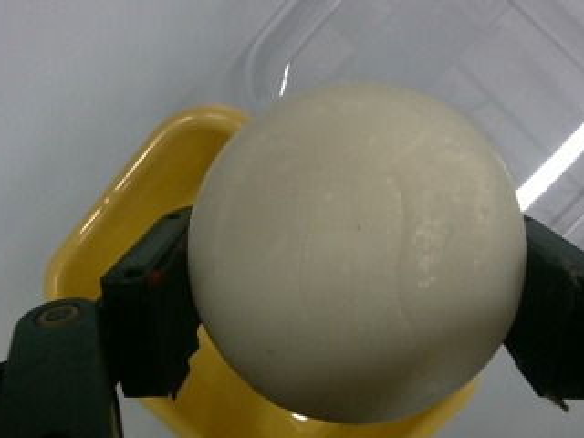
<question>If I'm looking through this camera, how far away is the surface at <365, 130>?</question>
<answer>~6.9 centimeters</answer>
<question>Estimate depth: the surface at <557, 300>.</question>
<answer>~6.8 centimeters</answer>
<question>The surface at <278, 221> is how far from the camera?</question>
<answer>~7.0 centimeters</answer>
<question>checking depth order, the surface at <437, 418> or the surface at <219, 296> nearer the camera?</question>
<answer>the surface at <219, 296></answer>
